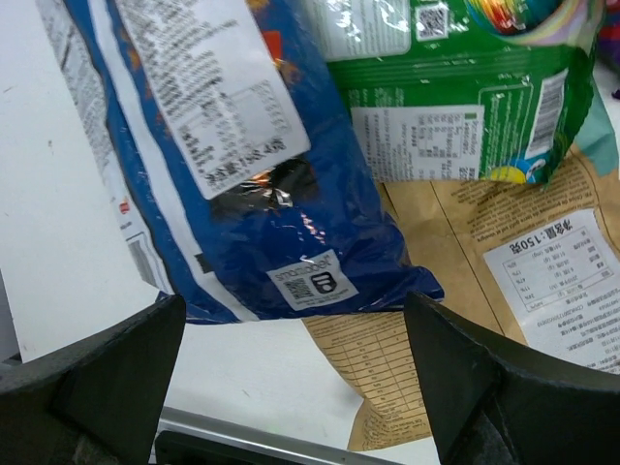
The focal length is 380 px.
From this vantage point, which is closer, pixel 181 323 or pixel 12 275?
pixel 181 323

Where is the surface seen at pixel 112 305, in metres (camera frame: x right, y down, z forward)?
(-0.174, 0.060, 0.321)

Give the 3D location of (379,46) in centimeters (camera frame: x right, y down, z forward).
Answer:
(2.6, -7.9, 15.7)

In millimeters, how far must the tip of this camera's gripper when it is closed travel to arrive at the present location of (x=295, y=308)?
18

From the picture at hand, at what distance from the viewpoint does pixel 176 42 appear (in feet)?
0.44

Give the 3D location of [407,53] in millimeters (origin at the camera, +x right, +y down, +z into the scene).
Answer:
(37, -75, 154)

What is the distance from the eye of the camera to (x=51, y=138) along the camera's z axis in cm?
28.7

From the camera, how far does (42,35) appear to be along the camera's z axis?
26.3 centimetres

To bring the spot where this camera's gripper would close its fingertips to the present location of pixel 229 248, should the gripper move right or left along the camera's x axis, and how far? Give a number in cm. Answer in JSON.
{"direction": "left", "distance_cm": 2.7}

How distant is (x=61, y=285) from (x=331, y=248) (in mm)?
298

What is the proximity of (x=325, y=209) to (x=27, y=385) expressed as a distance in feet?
0.33

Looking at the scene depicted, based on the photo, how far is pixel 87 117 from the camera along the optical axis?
18.6 centimetres

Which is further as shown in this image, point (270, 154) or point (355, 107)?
point (355, 107)

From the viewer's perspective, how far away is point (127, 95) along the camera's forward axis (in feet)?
0.51

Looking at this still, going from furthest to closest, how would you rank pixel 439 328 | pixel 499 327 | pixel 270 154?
pixel 499 327, pixel 270 154, pixel 439 328

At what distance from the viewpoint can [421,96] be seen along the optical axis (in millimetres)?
161

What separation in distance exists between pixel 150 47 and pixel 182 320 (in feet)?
0.34

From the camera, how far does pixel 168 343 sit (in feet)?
0.42

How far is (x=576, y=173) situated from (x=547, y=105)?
0.172 feet

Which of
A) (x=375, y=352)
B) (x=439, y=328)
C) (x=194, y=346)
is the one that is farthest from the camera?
(x=194, y=346)

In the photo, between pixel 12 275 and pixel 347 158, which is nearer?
pixel 347 158

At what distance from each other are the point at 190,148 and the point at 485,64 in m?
0.12

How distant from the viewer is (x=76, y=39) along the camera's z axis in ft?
0.56

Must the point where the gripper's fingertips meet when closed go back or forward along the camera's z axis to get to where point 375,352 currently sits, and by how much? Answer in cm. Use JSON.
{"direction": "forward", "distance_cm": 6.2}

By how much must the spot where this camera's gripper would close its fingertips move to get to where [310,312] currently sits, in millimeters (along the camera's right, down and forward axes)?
(6, 9, 18)

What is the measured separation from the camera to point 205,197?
14.8cm

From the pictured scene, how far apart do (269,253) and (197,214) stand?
34mm
